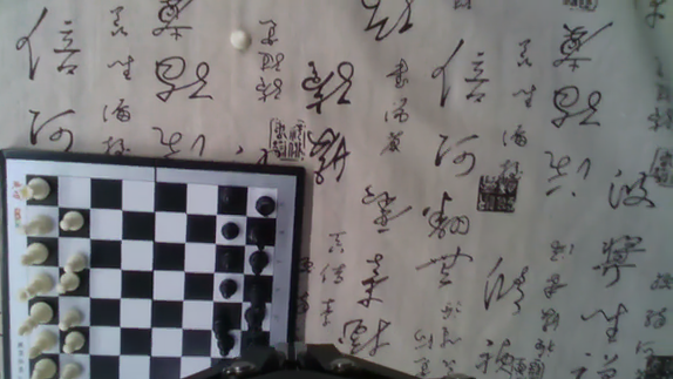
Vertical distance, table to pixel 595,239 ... 0.0 inches
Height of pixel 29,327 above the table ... 0.6 inches
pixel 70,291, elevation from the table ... 0.6 inches
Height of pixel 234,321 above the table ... 0.6 inches
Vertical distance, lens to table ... 15.8 inches
